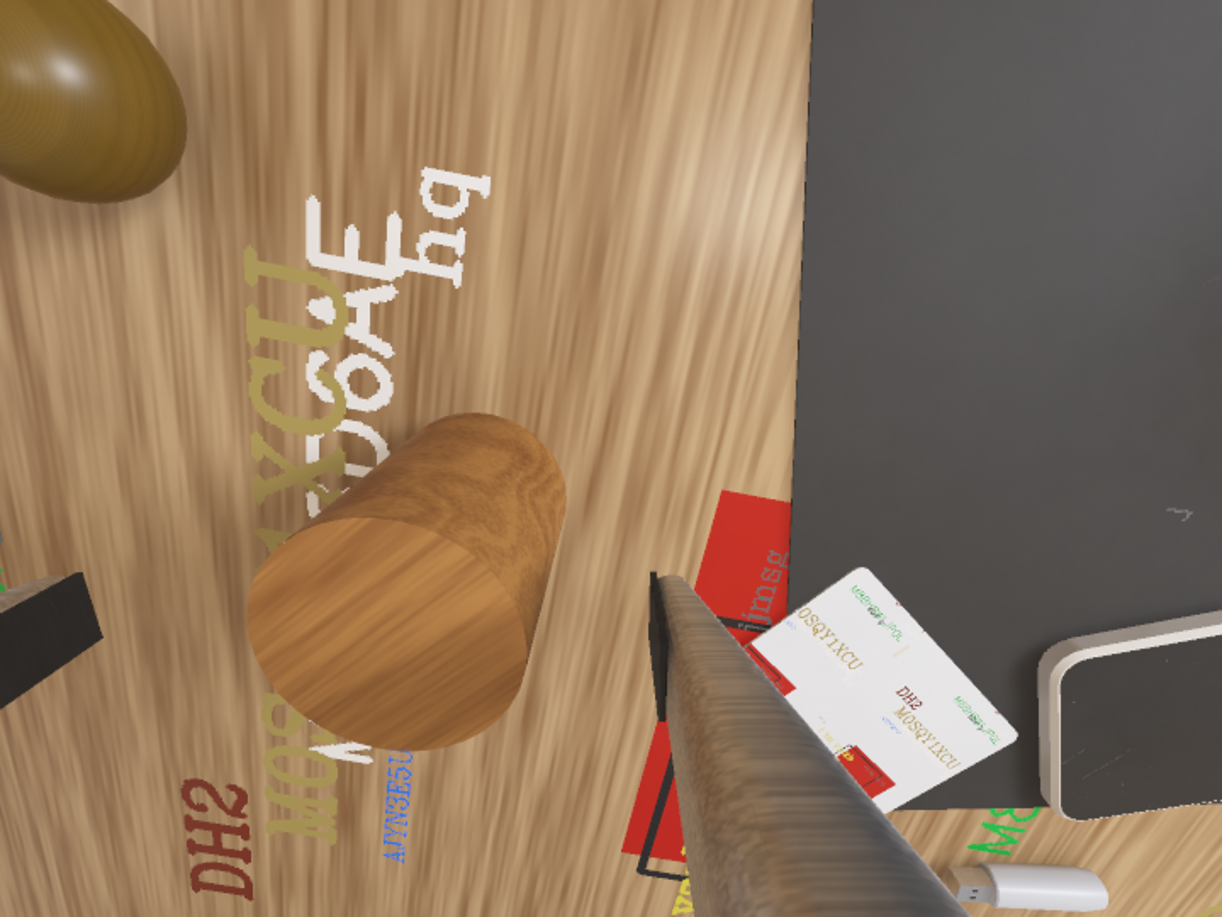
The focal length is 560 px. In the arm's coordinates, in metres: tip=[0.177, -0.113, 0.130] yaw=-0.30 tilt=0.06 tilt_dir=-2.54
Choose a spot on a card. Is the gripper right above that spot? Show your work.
Card: pixel (878, 690)
Going straight down, the gripper lands at: (463, 481)
Offset right in the image ~ 0.125 m
Offset up in the image ~ -0.068 m
Image right, in the arm's axes = (cos(yaw), sin(yaw)) = (cos(-0.30), sin(-0.30)) = (0.955, -0.296)
Image up, in the arm's axes = (-sin(yaw), cos(yaw)) = (0.296, 0.955)
Move = offset right * image right + offset up * image up = 0.125 * (0.955, -0.296) + (-0.068) * (0.296, 0.955) = (0.099, -0.102) m
New position = tip + move = (0.177, -0.113) + (0.099, -0.102) = (0.276, -0.215) m
Length of the move = sqrt(0.099**2 + (-0.102)**2) = 0.142 m
Lined up (within 0.02 m)? 0.142 >= 0.02, so no
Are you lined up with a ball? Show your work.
Ball: pixel (85, 102)
Going straight down, the gripper lands at: (463, 481)
Offset right in the image ~ -0.050 m
Offset up in the image ~ 0.085 m
Image right, in the arm's axes = (cos(yaw), sin(yaw)) = (cos(-0.30), sin(-0.30)) = (0.955, -0.296)
Image up, in the arm's axes = (-sin(yaw), cos(yaw)) = (0.296, 0.955)
Move = offset right * image right + offset up * image up = -0.050 * (0.955, -0.296) + 0.085 * (0.296, 0.955) = (-0.023, 0.096) m
New position = tip + move = (0.177, -0.113) + (-0.023, 0.096) = (0.154, -0.017) m
Length of the move = sqrt((-0.023)**2 + 0.096**2) = 0.099 m
Lined up (within 0.02 m)? 0.099 >= 0.02, so no
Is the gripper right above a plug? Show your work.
Plug: pixel (1029, 887)
Going straight down, the gripper lands at: (463, 481)
Offset right in the image ~ 0.185 m
Offset up in the image ~ -0.144 m
Image right, in the arm's axes = (cos(yaw), sin(yaw)) = (cos(-0.30), sin(-0.30)) = (0.955, -0.296)
Image up, in the arm's axes = (-sin(yaw), cos(yaw)) = (0.296, 0.955)
Move = offset right * image right + offset up * image up = 0.185 * (0.955, -0.296) + (-0.144) * (0.296, 0.955) = (0.134, -0.192) m
New position = tip + move = (0.177, -0.113) + (0.134, -0.192) = (0.311, -0.305) m
Length of the move = sqrt(0.134**2 + (-0.192)**2) = 0.234 m
Lined up (within 0.02 m)? 0.234 >= 0.02, so no
